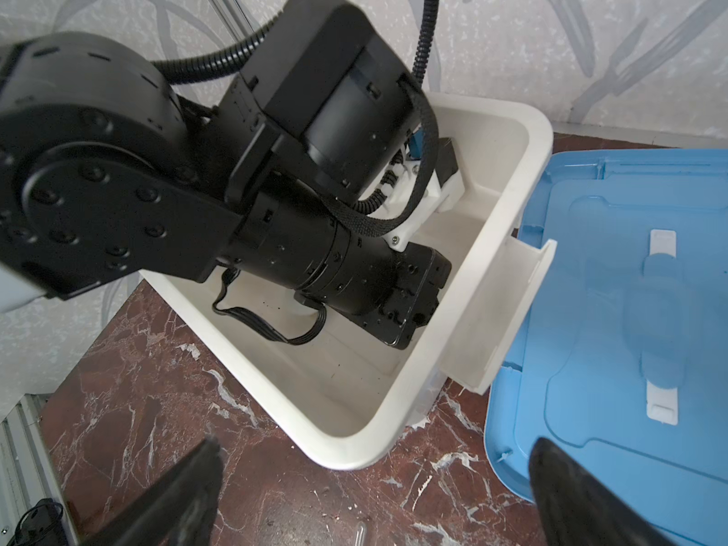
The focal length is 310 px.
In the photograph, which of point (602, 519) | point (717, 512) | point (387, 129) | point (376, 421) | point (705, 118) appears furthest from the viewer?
point (705, 118)

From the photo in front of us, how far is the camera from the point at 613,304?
0.910 ft

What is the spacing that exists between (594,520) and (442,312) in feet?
0.33

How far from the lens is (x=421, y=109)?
0.13 meters

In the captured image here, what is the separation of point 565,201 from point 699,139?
163 millimetres

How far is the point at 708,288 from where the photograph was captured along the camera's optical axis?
256mm

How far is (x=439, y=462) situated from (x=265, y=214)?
0.26 meters

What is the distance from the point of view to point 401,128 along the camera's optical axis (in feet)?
0.44

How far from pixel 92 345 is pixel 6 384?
0.14 m

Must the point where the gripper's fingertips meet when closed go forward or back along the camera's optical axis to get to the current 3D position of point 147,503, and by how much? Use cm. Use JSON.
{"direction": "back", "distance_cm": 2.5}

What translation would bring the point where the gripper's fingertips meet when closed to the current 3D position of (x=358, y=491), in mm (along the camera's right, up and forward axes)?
(-6, -146, 201)

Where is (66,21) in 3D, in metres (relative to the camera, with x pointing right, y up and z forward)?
(-0.424, 0.338, 0.453)

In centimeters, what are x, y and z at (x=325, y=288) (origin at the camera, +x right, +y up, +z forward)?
(-2.2, -0.9, 18.0)

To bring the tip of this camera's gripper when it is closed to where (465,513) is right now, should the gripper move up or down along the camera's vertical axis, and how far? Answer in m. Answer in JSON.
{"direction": "down", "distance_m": 0.140}

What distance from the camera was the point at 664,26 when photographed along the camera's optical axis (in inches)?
11.38

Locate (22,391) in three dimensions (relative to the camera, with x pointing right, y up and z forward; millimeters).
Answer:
(-599, -196, 552)

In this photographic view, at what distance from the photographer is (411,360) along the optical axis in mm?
156

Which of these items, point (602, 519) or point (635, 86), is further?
point (635, 86)

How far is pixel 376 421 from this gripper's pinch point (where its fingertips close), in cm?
5.9

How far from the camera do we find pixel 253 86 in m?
0.12

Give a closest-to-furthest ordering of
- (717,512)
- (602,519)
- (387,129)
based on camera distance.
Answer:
(602,519) → (387,129) → (717,512)

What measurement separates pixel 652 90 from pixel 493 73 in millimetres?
177

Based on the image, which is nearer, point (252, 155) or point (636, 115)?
point (252, 155)

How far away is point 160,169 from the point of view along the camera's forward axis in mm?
101

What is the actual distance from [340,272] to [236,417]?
29.7cm

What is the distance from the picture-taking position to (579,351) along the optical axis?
0.891 ft

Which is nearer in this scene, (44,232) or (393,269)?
(44,232)
